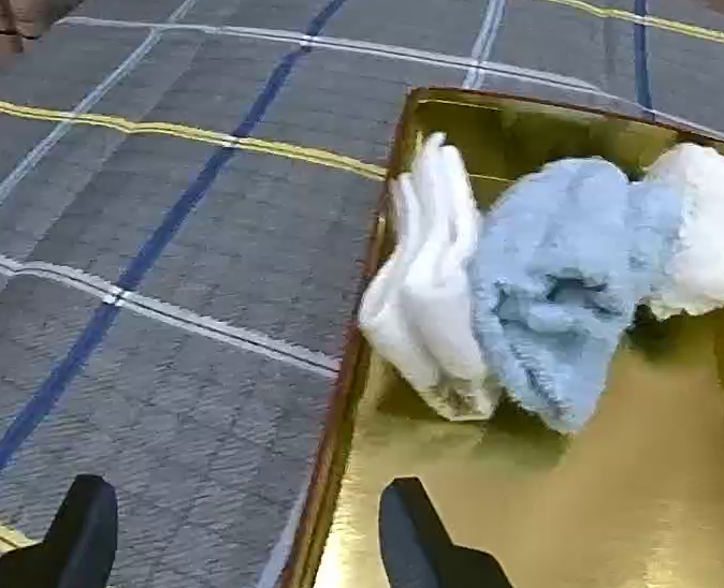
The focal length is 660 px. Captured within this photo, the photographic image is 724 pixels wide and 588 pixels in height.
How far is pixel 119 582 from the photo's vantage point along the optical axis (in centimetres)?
18.1

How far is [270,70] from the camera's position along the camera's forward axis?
363 millimetres

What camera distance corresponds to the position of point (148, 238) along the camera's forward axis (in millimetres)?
276

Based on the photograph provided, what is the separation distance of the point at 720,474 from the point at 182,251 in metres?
0.234

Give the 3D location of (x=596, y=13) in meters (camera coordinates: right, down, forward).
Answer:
(0.169, -0.192, 0.410)

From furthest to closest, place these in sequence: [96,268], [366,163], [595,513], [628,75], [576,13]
[576,13] > [628,75] > [366,163] > [96,268] > [595,513]

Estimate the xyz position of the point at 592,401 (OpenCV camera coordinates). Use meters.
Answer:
(0.077, 0.035, 0.208)

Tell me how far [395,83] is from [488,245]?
0.178 m

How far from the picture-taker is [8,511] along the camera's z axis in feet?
0.627

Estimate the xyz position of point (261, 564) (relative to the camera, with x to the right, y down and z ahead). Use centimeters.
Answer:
(-2.9, 8.4, 19.0)

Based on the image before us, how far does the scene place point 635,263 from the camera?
0.226 meters

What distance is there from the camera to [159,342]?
0.794ft

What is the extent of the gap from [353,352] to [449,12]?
305 millimetres

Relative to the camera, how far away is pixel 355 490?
0.676 ft

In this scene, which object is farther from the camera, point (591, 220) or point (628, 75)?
point (628, 75)

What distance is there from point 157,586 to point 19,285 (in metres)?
0.149

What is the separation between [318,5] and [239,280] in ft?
0.794

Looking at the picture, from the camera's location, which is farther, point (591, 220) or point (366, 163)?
point (366, 163)

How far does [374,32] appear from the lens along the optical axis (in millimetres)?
390

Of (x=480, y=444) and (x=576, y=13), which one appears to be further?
(x=576, y=13)

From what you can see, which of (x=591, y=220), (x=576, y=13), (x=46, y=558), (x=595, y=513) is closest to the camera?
(x=46, y=558)

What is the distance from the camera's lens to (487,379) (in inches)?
8.13

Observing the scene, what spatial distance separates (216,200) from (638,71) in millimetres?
273
